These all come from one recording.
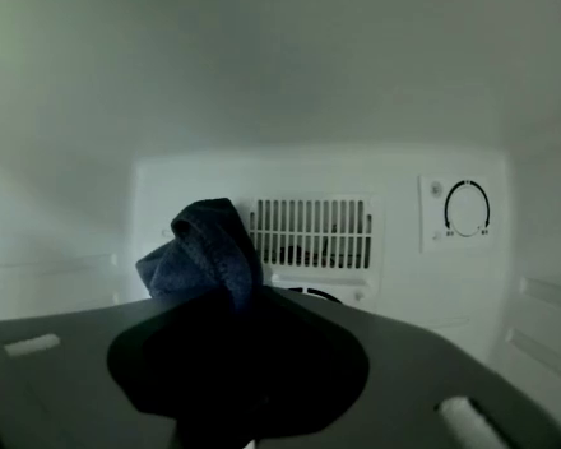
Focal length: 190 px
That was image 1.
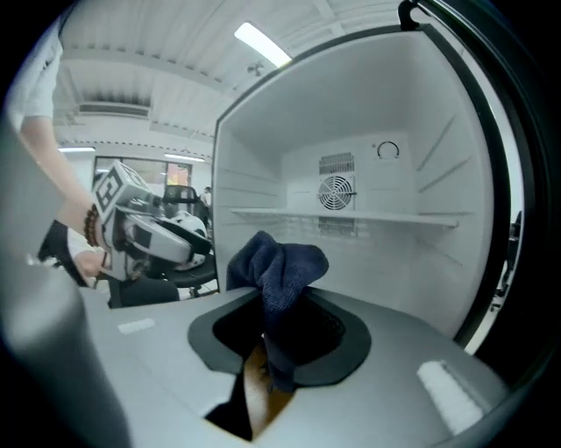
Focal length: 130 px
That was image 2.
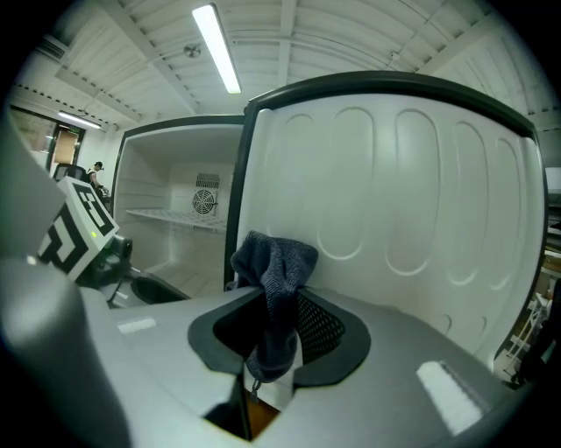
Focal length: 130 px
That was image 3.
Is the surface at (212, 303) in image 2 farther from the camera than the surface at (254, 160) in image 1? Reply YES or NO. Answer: NO.
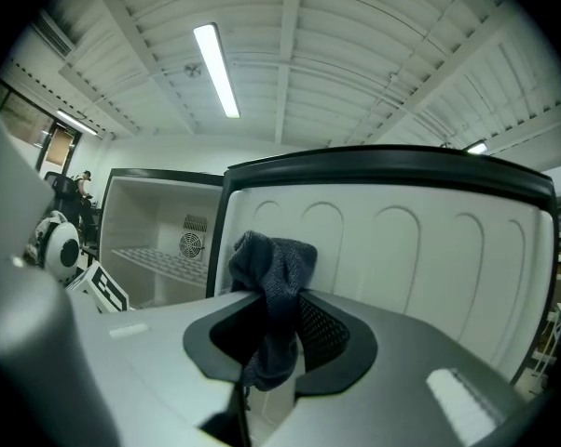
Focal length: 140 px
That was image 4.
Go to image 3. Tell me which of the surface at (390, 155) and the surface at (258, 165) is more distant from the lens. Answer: The surface at (258, 165).
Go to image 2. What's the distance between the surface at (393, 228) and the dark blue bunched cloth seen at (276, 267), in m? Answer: Approx. 0.267 m.
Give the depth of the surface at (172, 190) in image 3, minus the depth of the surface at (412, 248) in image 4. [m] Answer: 0.325 m.
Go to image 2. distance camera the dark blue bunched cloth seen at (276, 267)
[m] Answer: Approx. 0.097 m.
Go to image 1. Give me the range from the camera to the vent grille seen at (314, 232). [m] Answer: Approx. 0.137 m.
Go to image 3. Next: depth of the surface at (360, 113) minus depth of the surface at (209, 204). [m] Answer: Approx. -0.315 m.
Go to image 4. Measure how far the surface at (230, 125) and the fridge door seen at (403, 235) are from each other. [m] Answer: Approx. 2.920 m.
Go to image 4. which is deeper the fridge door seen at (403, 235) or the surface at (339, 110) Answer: The surface at (339, 110).
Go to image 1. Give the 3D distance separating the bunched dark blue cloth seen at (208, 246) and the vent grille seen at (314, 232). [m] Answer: Approx. 0.072 m.
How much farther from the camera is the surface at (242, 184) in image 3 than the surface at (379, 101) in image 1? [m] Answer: 0.077 m.
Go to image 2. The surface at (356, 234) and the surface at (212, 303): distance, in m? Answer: Approx. 0.303 m.
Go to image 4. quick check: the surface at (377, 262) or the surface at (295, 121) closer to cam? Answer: The surface at (377, 262).
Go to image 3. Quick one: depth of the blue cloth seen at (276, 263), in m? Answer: Approx. 0.102 m.
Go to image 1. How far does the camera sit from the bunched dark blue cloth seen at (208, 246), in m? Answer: Approx. 0.100 m.
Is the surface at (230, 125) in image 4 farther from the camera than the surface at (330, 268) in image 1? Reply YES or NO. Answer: YES.
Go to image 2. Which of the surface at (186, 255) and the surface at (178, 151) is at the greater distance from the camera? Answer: The surface at (178, 151).
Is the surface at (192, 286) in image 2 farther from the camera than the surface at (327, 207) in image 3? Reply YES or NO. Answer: YES.
